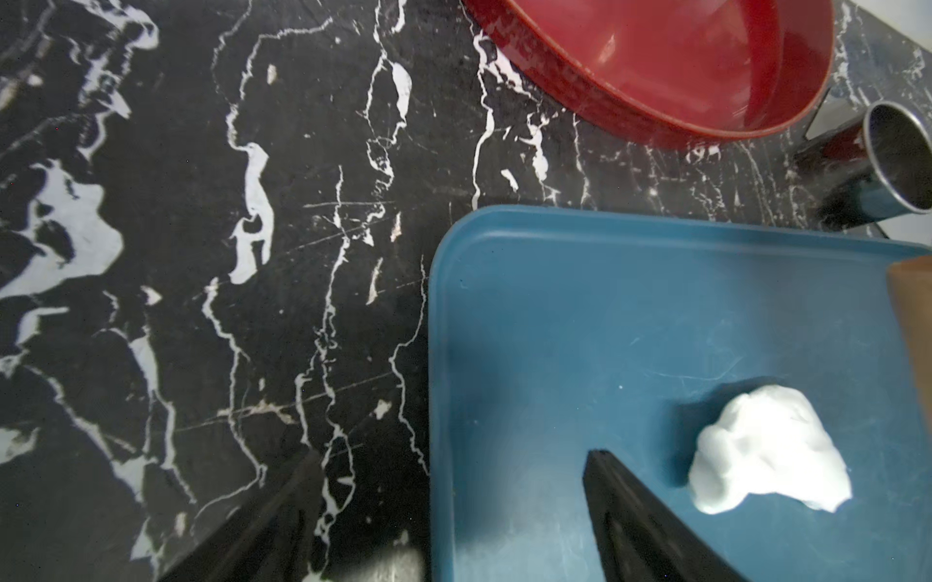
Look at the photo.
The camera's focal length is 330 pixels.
Input: how far to strafe and how far to raise or lower to aim at the blue tray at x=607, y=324
Answer in cm.
Output: 7.1 centimeters to the right, 0.3 centimeters up
Input: lateral offset of the red plate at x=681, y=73 from the end effector's fingertips. Answer in cm.
Output: 14.2 centimeters to the right
Input: How far past the fingertips, in the pointing direction, is the blue tray? Answer in cm.
Output: Roughly 6.7 centimeters
Input: fingertips to the dough under 30 centimeters?
Output: Yes
